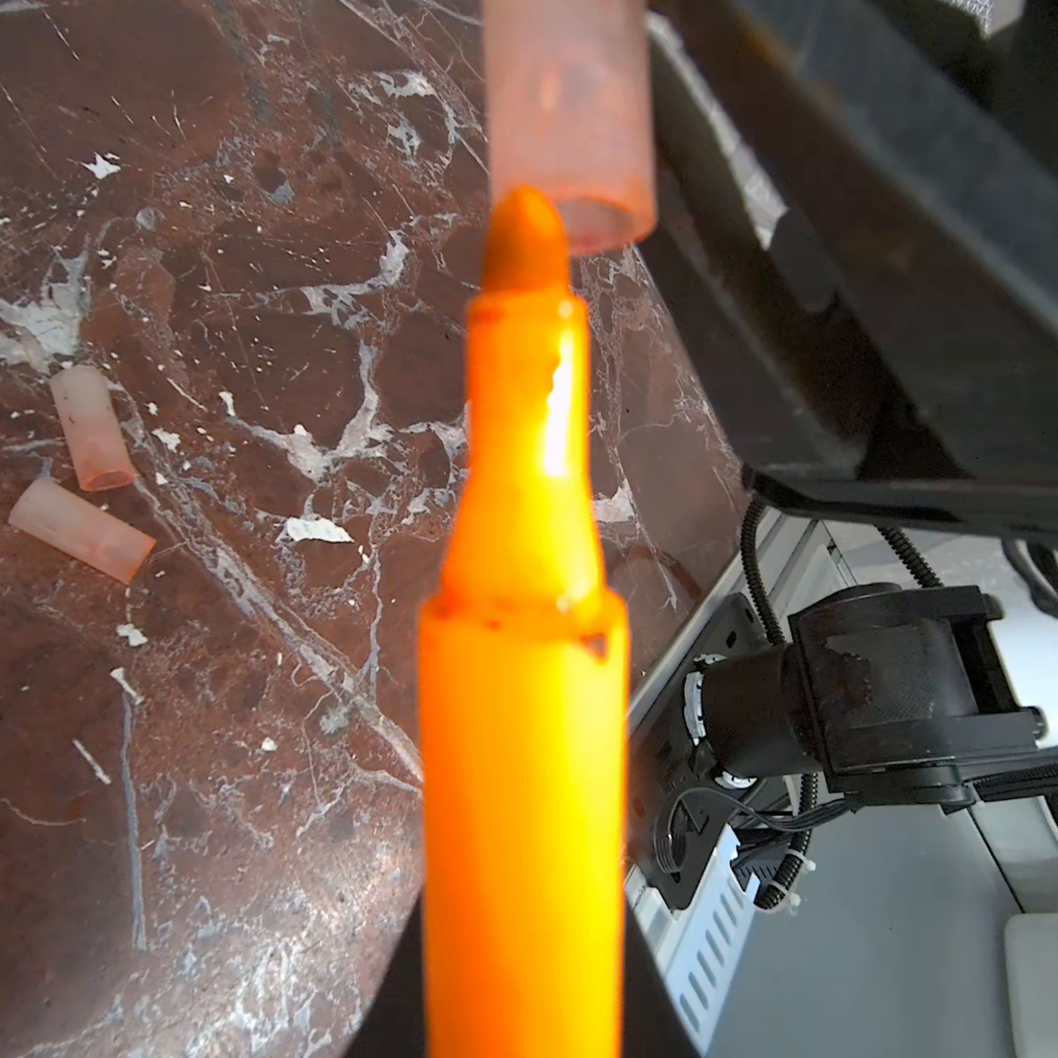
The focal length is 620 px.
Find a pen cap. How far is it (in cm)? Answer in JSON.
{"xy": [569, 100], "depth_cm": 5.4}
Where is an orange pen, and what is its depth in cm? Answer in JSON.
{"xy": [525, 627], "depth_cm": 4.2}
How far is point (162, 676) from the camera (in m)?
0.198
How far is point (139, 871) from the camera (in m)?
0.177
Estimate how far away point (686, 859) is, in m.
0.308
